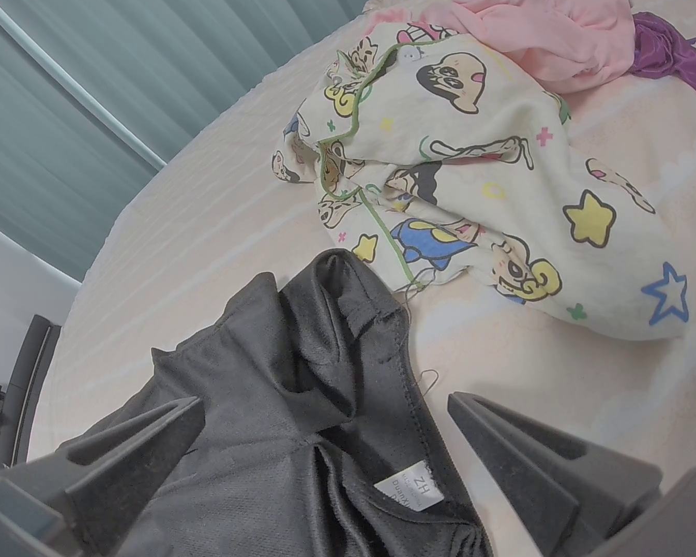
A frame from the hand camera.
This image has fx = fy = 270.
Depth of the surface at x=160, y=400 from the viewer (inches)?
Maybe 7.5 inches.
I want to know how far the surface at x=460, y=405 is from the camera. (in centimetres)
Estimated at 8.7 centimetres.
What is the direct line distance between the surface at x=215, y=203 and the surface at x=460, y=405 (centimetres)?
About 41.0 centimetres.
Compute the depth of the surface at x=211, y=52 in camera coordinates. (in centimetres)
Around 91.2 centimetres.
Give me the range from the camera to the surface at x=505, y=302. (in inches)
Looks like 4.9 inches.
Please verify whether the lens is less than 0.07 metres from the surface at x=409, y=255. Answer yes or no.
no
